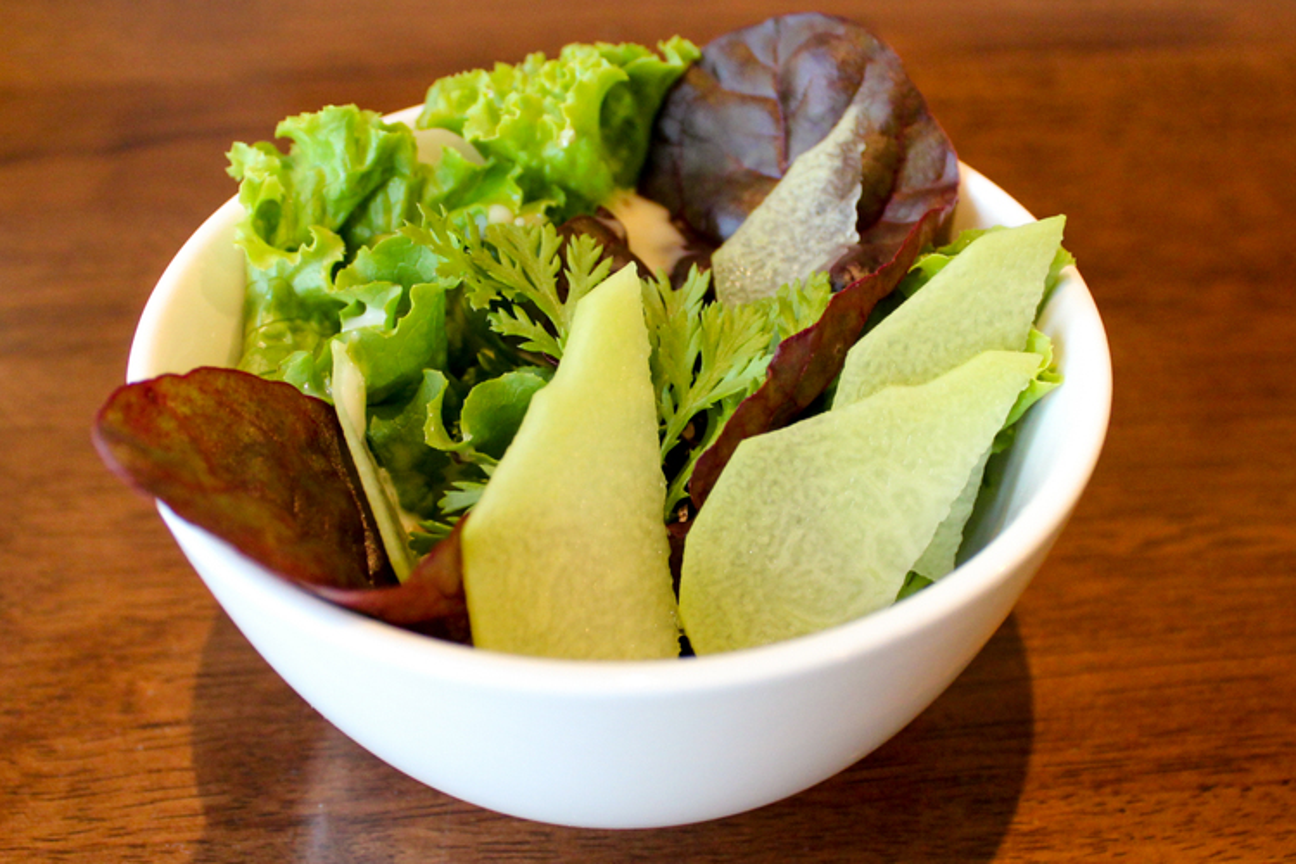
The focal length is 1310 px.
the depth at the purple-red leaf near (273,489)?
Around 16.8 cm.
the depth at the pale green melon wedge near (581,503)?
Around 16.8 cm.
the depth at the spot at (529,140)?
Around 24.4 cm.
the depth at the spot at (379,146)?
Around 22.7 cm.
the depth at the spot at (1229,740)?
Around 21.4 cm.
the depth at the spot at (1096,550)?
Around 25.2 cm.
